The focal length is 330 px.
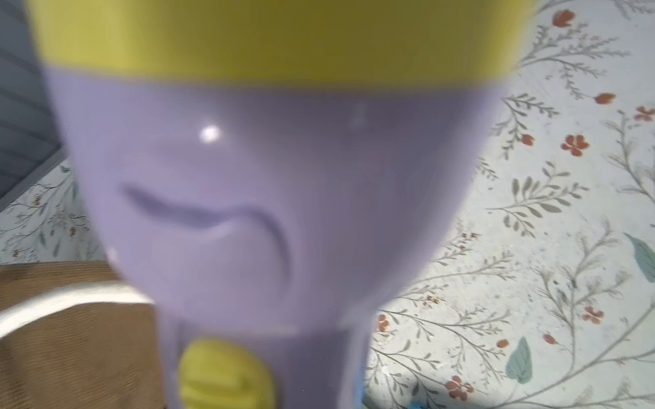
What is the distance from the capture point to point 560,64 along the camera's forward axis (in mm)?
328

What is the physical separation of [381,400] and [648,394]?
0.18 m

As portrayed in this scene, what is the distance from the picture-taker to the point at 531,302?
29.9 centimetres

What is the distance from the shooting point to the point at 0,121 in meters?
0.41

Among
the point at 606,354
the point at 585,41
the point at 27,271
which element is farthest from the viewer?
the point at 585,41

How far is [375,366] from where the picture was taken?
12.39 inches

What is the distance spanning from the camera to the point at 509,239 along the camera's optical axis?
1.020 feet

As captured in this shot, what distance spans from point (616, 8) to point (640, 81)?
62 mm

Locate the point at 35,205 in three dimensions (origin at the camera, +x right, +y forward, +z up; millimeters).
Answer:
(-485, 472, -1)

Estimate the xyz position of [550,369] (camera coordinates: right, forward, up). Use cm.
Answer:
(16.6, 28.8, -12.0)

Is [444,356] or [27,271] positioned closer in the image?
[27,271]

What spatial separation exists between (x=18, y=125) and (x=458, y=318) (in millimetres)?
632

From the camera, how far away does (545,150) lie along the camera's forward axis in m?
0.32

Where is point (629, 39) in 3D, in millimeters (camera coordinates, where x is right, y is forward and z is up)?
(232, 319, 120)

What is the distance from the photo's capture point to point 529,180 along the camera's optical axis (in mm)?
316

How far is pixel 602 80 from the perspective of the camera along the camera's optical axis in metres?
0.32

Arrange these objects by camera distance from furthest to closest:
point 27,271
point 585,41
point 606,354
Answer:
point 585,41 → point 606,354 → point 27,271

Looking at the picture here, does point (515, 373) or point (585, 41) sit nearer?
point (515, 373)

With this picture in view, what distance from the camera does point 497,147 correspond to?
327 millimetres

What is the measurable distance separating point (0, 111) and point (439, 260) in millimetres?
596

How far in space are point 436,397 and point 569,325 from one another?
113 millimetres

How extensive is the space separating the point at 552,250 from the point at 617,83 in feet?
0.44

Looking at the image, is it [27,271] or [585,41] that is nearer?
[27,271]
